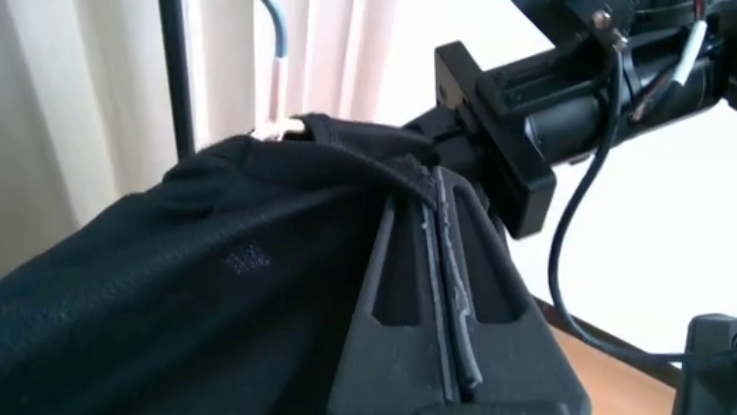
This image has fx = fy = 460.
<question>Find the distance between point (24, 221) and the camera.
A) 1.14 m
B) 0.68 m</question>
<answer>B</answer>
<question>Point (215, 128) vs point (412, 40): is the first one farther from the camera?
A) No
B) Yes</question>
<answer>A</answer>
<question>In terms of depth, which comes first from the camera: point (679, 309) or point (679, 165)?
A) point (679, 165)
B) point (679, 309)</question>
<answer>A</answer>
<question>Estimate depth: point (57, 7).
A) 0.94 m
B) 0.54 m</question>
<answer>B</answer>
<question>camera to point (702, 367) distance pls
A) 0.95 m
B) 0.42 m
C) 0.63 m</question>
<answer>B</answer>
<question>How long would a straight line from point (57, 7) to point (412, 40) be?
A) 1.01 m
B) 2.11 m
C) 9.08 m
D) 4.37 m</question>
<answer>A</answer>
